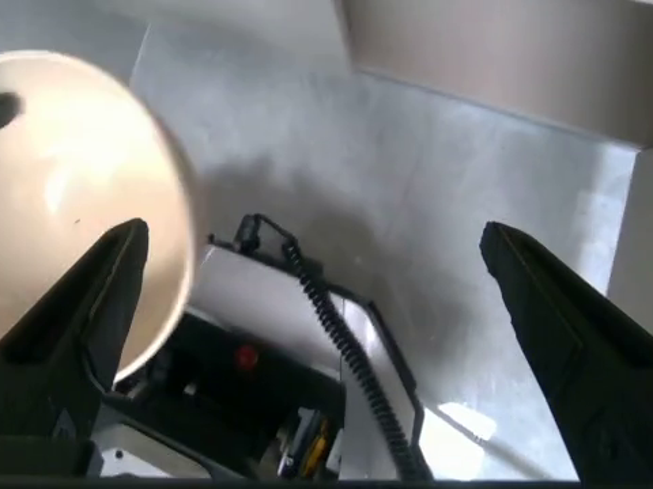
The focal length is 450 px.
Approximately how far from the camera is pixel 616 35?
0.591m

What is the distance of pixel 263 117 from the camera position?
79.8cm

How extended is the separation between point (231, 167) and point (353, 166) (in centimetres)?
22.2

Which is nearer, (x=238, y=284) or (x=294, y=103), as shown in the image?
(x=238, y=284)

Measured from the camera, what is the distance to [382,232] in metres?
0.771

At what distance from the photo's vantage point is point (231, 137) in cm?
80.9

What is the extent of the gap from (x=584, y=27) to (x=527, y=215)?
267 mm

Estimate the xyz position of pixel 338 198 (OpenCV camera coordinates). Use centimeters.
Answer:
(1.8, -7.9, 78.2)

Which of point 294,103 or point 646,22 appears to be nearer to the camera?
point 646,22

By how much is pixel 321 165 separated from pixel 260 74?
201mm

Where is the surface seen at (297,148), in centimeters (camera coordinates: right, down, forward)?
(-5.3, -17.0, 79.0)

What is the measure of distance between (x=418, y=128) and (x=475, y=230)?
19.1 centimetres

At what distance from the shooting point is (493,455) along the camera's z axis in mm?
742

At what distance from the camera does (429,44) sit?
2.057 feet

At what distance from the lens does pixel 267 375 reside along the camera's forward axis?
1.846 feet

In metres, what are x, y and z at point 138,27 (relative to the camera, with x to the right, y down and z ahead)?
(-0.351, -0.406, 0.800)

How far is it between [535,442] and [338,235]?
1.477 ft

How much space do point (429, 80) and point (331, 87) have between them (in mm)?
203

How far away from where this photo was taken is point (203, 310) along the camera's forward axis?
1.893 ft

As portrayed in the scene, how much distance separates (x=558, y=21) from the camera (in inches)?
23.62
